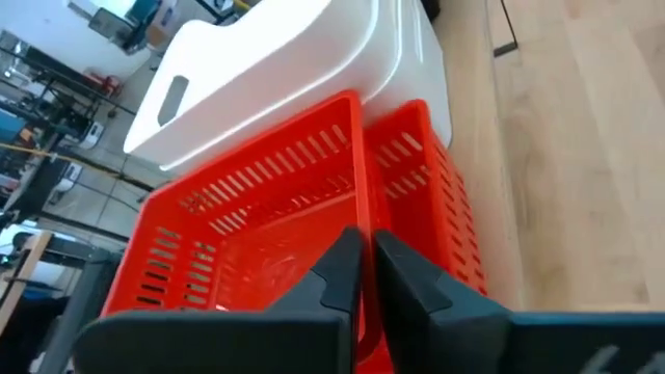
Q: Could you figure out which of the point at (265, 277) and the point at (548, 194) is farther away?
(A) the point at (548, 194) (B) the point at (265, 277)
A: A
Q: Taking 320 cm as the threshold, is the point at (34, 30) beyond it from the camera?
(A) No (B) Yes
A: B
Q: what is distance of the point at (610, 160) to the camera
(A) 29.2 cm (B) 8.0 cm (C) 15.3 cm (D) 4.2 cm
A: A
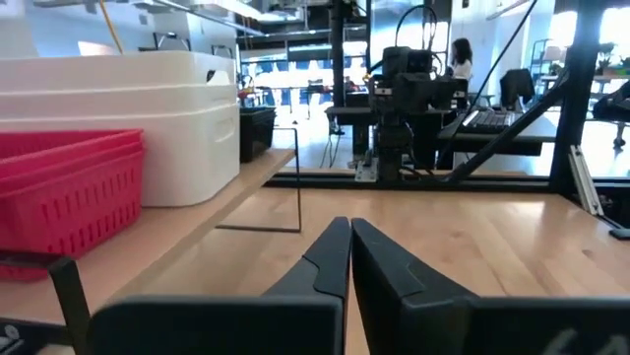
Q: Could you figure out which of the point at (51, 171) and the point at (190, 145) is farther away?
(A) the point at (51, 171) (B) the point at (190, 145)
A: B
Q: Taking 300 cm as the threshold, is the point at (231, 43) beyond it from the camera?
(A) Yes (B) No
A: A
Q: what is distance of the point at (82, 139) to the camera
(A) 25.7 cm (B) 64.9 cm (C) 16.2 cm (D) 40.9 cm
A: A
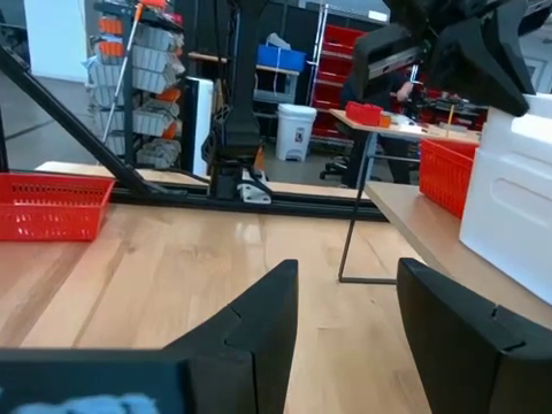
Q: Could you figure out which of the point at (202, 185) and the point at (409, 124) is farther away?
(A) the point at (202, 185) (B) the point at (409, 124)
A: B
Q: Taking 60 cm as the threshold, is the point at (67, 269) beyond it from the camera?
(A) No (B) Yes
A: A
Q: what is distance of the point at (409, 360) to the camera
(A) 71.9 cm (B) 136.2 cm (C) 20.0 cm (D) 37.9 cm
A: D
